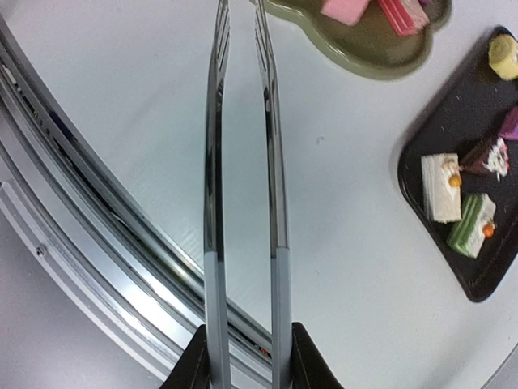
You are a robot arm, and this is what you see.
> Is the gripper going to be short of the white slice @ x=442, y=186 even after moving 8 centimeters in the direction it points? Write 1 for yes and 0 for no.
1
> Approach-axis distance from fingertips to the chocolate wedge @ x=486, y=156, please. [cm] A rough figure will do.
About 16 centimeters, forward only.
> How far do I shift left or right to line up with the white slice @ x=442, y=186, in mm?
About 183 millimeters right, I think.
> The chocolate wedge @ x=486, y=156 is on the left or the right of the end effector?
For the chocolate wedge @ x=486, y=156, it's right.
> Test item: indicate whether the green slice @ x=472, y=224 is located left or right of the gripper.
Right for the green slice @ x=472, y=224.
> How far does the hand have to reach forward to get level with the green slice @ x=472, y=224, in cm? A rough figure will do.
About 13 centimeters.
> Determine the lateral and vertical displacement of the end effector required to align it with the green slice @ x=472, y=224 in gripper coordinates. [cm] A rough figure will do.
It's 24 centimeters right and 4 centimeters down in the gripper's frame.
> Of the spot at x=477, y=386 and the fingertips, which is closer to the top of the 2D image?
The fingertips are closer to the top edge than the spot at x=477, y=386.
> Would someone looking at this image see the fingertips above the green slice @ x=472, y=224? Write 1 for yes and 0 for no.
0.
